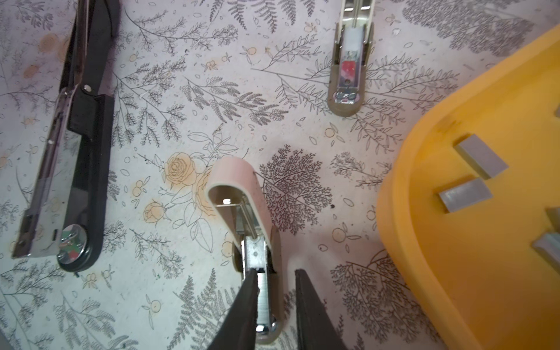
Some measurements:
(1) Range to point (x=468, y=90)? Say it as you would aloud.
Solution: Eighty-one millimetres.
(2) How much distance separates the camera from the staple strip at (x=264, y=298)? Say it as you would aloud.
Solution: One hundred sixteen millimetres.
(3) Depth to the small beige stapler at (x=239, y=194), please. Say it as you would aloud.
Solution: Ninety millimetres.
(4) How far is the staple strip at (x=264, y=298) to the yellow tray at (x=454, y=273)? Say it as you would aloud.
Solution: One hundred fifteen millimetres.
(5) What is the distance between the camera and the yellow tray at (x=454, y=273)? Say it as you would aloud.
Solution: One hundred eighteen millimetres.
